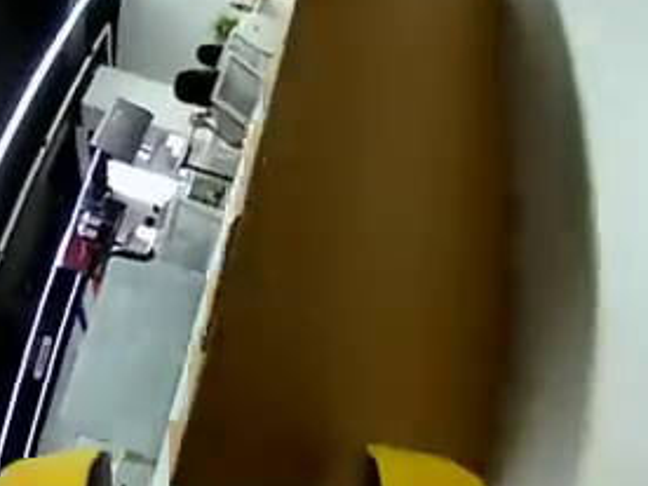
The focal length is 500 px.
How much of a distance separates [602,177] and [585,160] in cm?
1.2

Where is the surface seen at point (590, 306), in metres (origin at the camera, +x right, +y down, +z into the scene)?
(0.088, 0.020, 0.144)

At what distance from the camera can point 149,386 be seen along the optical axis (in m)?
1.04

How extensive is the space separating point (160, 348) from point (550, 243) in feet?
3.42

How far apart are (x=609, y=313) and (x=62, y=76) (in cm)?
550.7

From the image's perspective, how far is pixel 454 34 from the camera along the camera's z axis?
0.709ft

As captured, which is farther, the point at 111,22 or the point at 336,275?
the point at 111,22

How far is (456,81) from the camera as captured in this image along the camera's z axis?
20.6 cm

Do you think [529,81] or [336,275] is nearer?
[336,275]

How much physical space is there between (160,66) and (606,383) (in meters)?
6.00

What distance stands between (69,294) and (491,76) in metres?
5.84

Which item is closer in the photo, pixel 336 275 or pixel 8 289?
pixel 336 275

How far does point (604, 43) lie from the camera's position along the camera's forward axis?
161 millimetres

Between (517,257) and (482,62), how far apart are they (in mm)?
96

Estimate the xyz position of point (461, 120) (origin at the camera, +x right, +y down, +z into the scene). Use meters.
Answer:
(0.059, -0.050, 0.200)

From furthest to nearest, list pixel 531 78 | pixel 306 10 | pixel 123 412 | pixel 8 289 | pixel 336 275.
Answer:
pixel 8 289, pixel 123 412, pixel 531 78, pixel 306 10, pixel 336 275

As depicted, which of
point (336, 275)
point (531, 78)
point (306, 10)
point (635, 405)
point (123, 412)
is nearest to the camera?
point (635, 405)

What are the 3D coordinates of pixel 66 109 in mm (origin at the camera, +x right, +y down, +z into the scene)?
(-2736, -1477, 4703)

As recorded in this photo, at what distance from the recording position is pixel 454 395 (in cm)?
16.2

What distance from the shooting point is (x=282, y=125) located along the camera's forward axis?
15.9cm

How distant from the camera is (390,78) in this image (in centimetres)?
18.7

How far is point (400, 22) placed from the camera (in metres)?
0.20

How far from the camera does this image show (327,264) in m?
0.15
